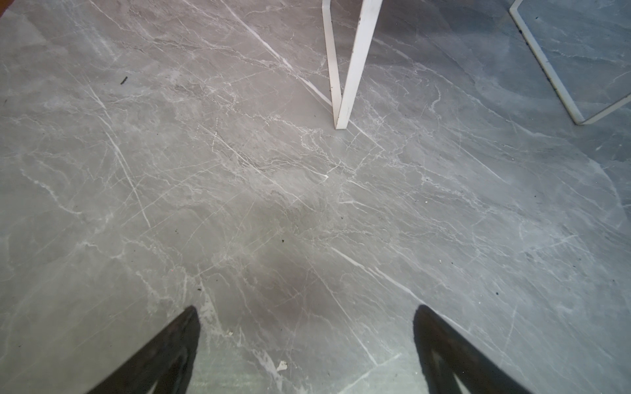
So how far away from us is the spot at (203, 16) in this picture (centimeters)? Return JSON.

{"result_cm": 30.8}

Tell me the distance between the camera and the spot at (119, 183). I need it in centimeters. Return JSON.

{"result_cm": 21.5}

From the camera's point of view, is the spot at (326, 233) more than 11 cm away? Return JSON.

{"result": true}

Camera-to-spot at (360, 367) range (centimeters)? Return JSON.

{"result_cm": 16.7}

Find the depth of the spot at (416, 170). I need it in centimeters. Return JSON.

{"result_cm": 23.0}

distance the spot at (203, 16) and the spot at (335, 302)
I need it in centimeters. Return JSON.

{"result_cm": 37.9}

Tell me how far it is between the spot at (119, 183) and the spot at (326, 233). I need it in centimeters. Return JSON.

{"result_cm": 20.4}

